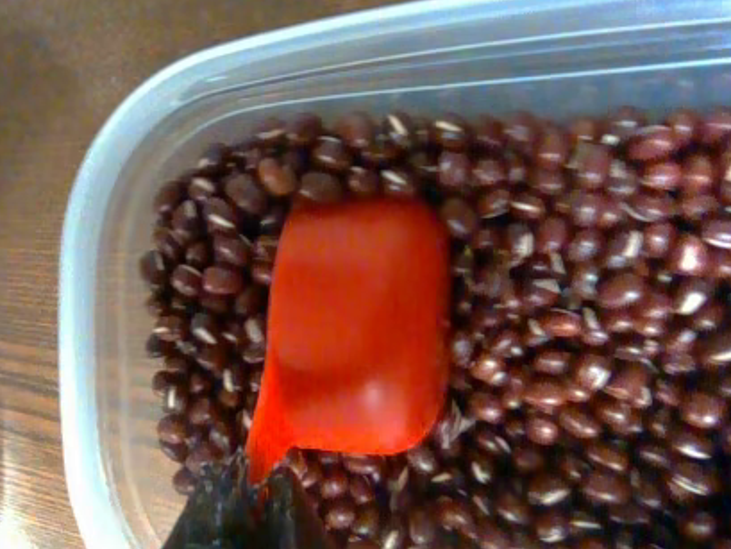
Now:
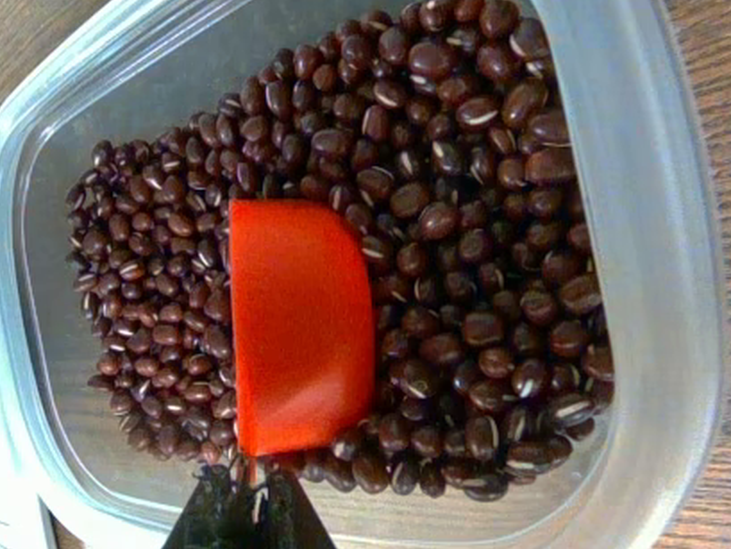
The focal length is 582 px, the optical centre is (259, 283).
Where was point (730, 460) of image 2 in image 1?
out of view
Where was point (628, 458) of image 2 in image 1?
out of view
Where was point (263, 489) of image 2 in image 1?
on the gripper
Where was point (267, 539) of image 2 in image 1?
on the gripper
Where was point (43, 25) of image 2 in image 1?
out of view
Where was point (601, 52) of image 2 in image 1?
out of view
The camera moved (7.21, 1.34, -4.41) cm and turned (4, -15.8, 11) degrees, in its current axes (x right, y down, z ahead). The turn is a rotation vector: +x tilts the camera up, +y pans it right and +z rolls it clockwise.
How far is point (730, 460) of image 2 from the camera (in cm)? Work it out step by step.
Same point in image 1: out of view, so can't triangulate
Depth by eye ≈ 11.9 cm
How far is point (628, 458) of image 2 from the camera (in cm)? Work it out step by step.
Same point in image 1: out of view, so can't triangulate
Depth by eye ≈ 6.6 cm
